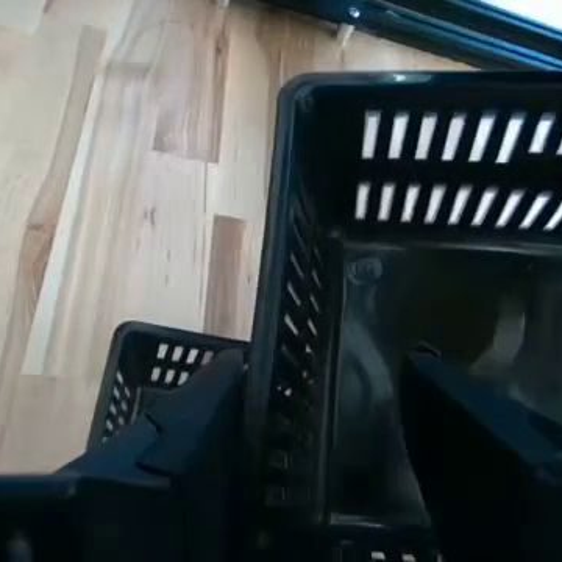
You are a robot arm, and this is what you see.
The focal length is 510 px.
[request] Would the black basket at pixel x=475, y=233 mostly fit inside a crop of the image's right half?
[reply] yes
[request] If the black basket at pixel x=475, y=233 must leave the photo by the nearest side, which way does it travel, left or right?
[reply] right
